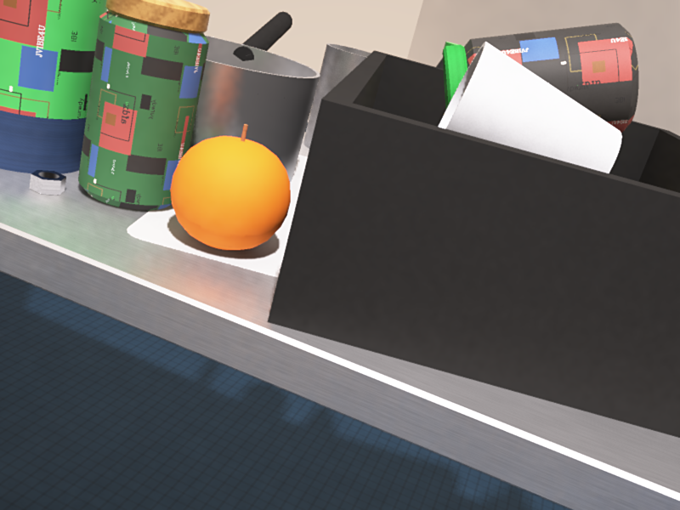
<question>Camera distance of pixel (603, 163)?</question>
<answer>41.6 centimetres</answer>
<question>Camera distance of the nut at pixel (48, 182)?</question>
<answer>47.0 centimetres</answer>
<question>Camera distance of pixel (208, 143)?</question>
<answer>44.0 centimetres</answer>
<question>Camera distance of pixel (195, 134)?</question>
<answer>56.3 centimetres</answer>
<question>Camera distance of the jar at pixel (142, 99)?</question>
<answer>45.5 centimetres</answer>
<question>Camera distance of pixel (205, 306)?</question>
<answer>38.5 centimetres</answer>
